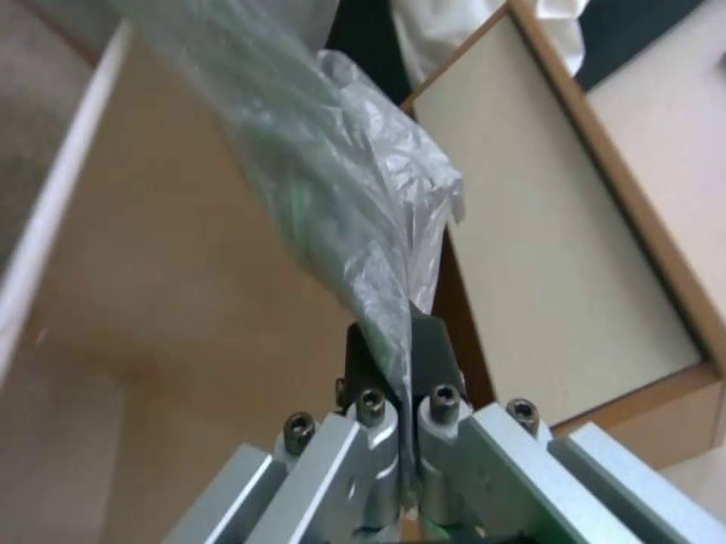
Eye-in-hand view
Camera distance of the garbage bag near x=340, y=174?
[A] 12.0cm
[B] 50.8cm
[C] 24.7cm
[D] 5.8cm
A
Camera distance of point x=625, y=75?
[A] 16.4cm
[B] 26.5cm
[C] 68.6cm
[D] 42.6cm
C
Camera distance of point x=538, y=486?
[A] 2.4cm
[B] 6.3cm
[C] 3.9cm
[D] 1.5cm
B
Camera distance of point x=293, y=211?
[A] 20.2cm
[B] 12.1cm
B
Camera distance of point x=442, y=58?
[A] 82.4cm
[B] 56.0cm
B
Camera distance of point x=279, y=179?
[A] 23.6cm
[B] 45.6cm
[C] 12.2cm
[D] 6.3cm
C
